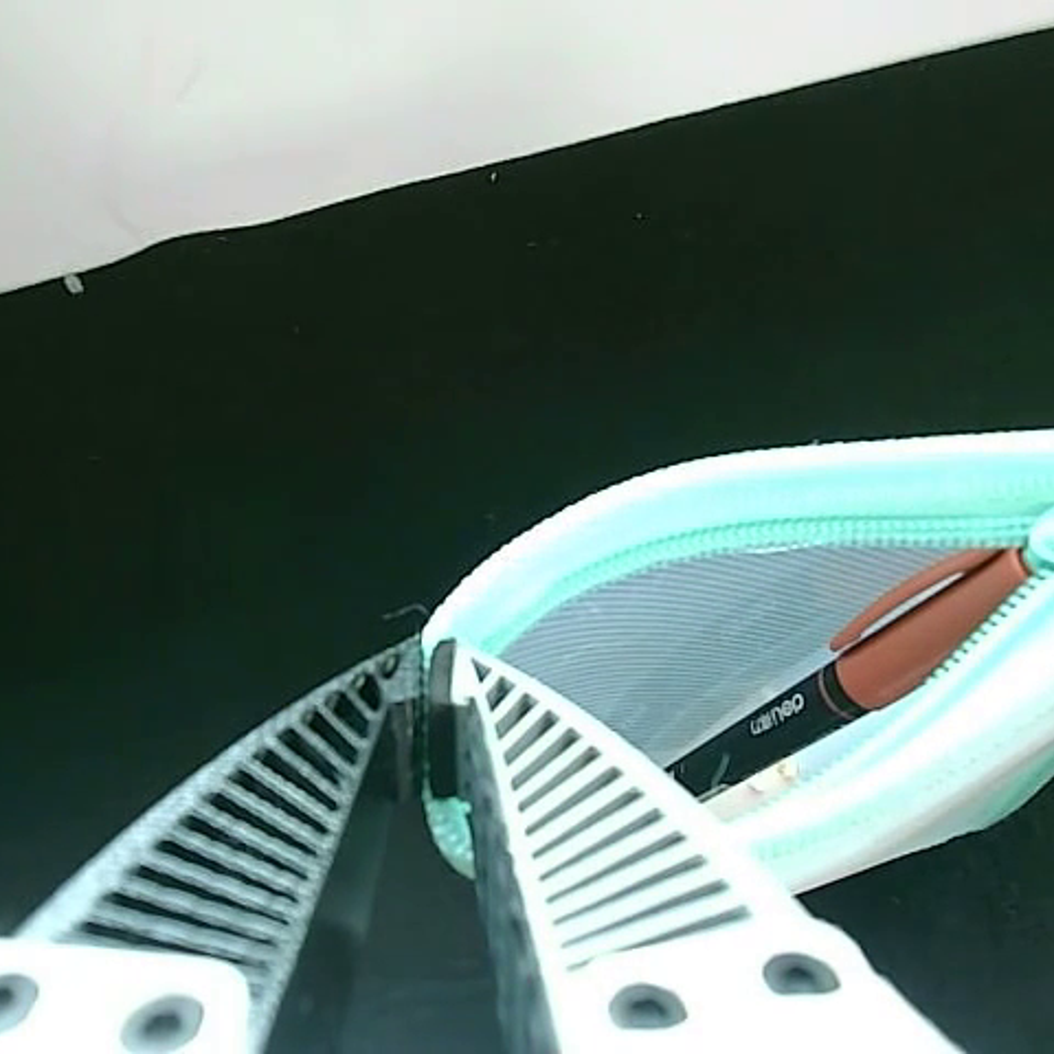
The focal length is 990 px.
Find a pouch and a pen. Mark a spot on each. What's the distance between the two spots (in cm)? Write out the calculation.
Pouch: at (694, 587), depth ≈ 16.2 cm
Pen: at (890, 657), depth ≈ 16.5 cm
Gap in the image plane ≈ 3.5 cm
Depth gap = 16.5 − 16.2 = 0.3 cm
Straight-line distance = √(gap in the image plane² + depth gap²) = √(3.5² + 0.3²) = 3.5 cm
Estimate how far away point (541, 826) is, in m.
0.10
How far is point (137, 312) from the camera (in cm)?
26.6
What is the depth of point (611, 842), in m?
0.10
